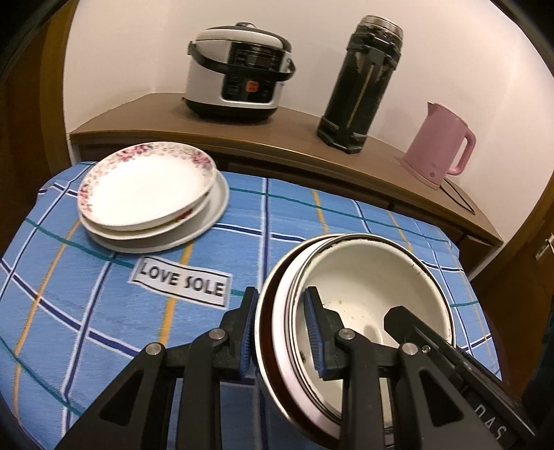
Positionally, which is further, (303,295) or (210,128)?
(210,128)

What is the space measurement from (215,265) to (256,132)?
273 mm

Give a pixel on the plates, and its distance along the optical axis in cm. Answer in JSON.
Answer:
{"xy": [149, 194], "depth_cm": 23.6}

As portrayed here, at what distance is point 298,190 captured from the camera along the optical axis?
0.329 meters

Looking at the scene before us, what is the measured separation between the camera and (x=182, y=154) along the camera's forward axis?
261 millimetres

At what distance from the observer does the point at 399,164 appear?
49.9 cm

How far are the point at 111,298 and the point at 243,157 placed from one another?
29.0cm

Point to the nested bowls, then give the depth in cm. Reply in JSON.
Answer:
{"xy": [363, 276], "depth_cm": 13.0}

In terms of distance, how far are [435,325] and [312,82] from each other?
2.317ft

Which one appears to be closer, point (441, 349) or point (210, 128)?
point (441, 349)

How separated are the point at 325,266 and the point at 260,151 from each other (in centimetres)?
26.7

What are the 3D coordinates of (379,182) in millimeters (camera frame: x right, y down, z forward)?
(191, -106, 365)

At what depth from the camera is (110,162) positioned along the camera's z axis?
0.686 feet

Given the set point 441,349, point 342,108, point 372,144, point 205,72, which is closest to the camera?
point 441,349

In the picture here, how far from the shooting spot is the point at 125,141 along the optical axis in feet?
0.927

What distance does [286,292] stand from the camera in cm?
8.8

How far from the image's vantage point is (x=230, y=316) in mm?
88

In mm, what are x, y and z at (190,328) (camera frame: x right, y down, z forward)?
(-72, 73, 151)

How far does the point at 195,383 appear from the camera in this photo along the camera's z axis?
0.171 ft
